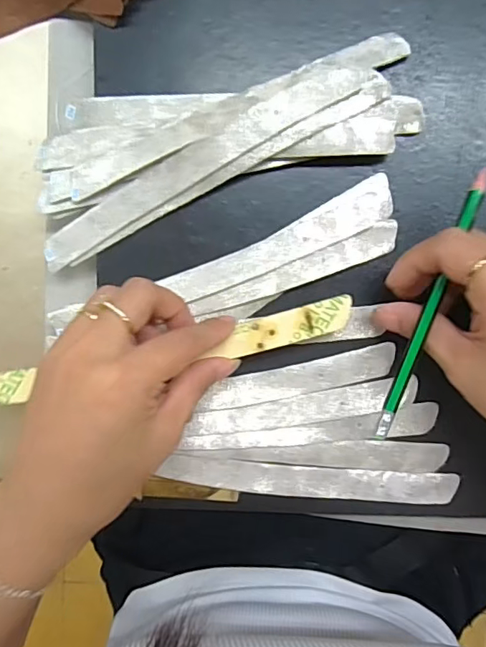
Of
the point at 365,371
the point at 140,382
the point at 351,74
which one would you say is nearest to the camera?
the point at 140,382

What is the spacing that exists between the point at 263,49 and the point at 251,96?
3.1 centimetres

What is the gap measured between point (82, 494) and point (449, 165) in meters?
0.256

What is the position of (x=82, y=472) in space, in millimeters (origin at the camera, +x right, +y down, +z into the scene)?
(-68, 63, 216)

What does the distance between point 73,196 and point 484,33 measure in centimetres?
24.4

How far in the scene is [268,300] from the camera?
299 mm

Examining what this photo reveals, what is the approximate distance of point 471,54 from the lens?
283 millimetres

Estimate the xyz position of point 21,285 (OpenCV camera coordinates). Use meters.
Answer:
(-0.140, -0.024, 0.326)

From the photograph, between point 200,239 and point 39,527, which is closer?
point 39,527

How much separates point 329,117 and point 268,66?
0.160 feet

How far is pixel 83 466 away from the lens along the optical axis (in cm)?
21.5

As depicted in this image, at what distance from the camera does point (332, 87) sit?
0.269m

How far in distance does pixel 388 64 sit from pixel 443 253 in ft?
0.391

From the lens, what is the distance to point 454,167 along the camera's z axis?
11.39 inches

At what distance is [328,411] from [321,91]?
0.176 m

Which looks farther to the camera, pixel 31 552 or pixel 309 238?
pixel 309 238

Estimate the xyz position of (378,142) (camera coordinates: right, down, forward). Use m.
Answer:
(0.073, -0.097, 0.277)

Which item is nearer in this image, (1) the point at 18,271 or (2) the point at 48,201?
(2) the point at 48,201

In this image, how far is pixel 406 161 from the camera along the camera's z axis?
0.951ft

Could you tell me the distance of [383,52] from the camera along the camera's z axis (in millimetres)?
280

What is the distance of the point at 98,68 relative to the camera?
0.293 metres

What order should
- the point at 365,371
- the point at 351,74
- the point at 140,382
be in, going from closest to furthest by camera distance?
the point at 140,382 < the point at 351,74 < the point at 365,371

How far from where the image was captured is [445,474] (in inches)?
12.06
